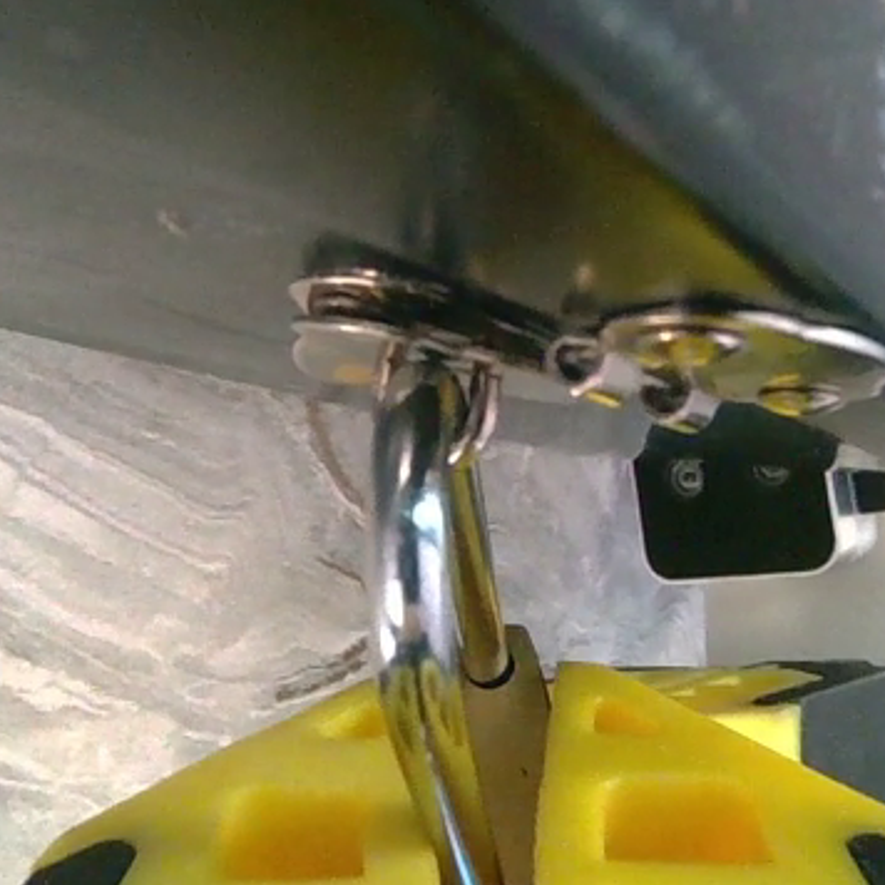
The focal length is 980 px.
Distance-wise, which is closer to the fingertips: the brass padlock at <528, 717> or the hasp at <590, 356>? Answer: brass padlock
